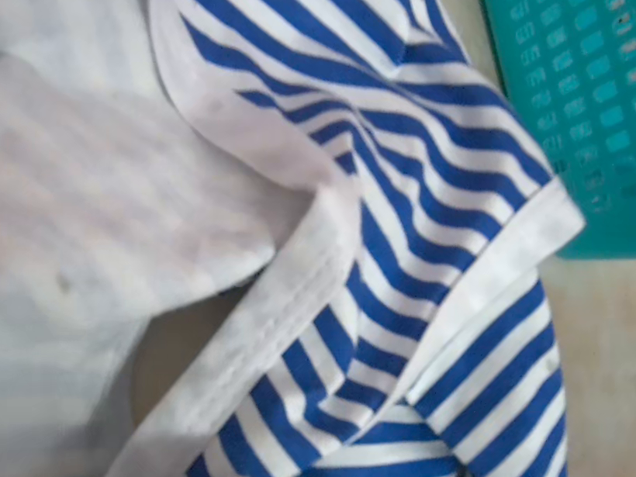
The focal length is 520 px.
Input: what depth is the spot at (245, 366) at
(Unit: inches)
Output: 3.5 in.
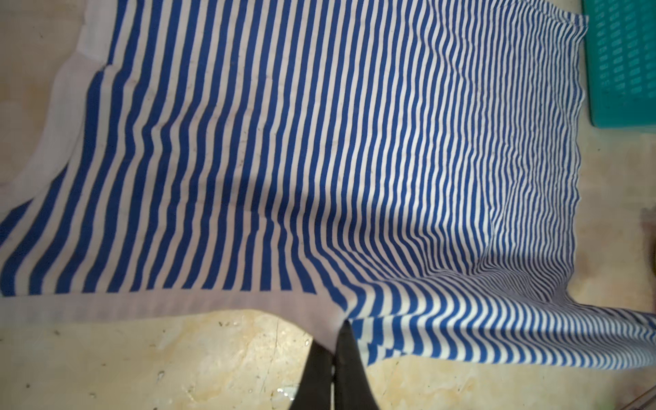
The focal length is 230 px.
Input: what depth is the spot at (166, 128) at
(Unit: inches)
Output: 5.5 in.
